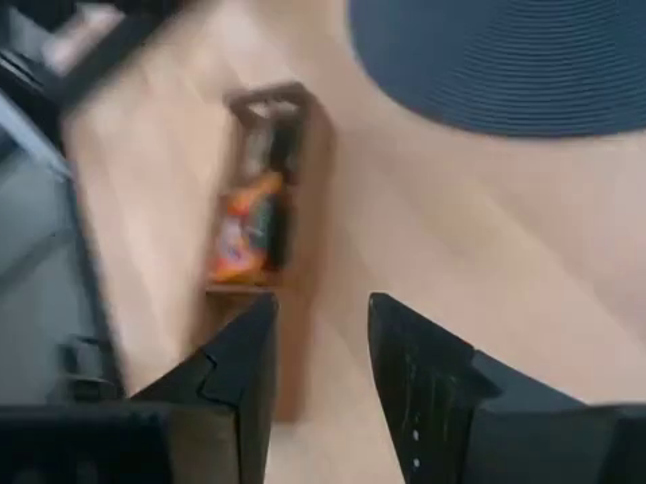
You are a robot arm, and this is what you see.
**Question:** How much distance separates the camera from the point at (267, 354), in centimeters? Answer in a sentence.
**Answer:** From the viewpoint of this photo, the point at (267, 354) is 8 cm away.

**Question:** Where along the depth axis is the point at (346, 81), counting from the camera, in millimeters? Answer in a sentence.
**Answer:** The distance from the camera to the point at (346, 81) is 400 mm.

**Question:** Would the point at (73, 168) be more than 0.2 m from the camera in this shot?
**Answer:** yes

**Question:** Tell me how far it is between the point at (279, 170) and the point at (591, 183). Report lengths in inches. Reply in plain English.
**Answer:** Straight-line distance, the point at (279, 170) to the point at (591, 183): 8 in.

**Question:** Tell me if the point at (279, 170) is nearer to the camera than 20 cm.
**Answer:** no

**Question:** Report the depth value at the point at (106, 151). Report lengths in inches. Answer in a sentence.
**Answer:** From the viewpoint of this photo, the point at (106, 151) is 20 in away.

